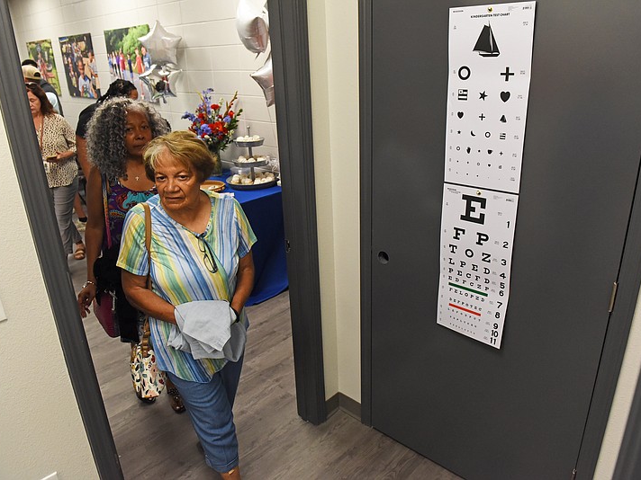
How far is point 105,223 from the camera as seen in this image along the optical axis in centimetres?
219

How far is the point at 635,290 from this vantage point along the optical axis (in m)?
1.37

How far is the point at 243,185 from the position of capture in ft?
11.7

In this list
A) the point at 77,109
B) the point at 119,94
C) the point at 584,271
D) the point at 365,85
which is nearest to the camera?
the point at 584,271

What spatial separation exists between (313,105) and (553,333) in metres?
1.18

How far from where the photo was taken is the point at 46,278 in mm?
1329

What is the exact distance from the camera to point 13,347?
1322 mm

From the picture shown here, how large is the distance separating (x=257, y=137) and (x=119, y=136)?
1.76 m

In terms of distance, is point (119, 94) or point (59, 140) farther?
point (59, 140)

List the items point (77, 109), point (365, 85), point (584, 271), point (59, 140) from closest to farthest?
point (584, 271)
point (365, 85)
point (59, 140)
point (77, 109)

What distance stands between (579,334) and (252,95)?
3.09 m

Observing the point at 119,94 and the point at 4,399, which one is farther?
the point at 119,94

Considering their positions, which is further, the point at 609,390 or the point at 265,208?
the point at 265,208

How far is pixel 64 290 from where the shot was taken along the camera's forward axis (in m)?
1.37

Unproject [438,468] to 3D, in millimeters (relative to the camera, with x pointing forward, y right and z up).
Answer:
(2115, 509, -983)

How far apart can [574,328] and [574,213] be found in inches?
14.6

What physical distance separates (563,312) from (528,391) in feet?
1.13

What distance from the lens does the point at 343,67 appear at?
1887 millimetres

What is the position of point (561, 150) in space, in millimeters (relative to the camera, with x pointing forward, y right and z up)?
(1403, 690, 257)

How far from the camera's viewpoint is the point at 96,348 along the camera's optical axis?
3.16 metres

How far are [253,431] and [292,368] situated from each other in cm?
52

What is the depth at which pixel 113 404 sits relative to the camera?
2634mm

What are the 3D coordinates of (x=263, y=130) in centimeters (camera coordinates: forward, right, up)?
(394, -45, 87)
